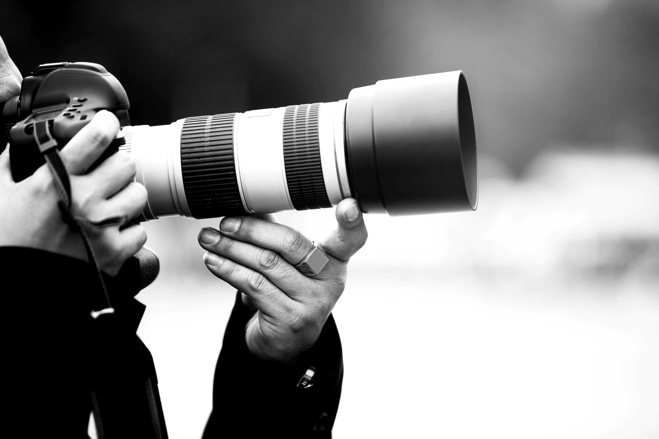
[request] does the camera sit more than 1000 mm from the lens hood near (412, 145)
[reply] No.
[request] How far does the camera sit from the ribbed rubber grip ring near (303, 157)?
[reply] 622 mm.
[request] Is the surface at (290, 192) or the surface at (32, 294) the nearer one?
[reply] The surface at (32, 294).
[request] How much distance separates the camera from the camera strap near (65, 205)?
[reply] 543 mm.
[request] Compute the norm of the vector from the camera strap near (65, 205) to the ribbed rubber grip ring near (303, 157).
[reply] 182 mm.
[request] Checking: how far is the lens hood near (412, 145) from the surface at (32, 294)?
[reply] 285 mm.
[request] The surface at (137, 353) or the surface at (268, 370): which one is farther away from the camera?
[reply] The surface at (268, 370).
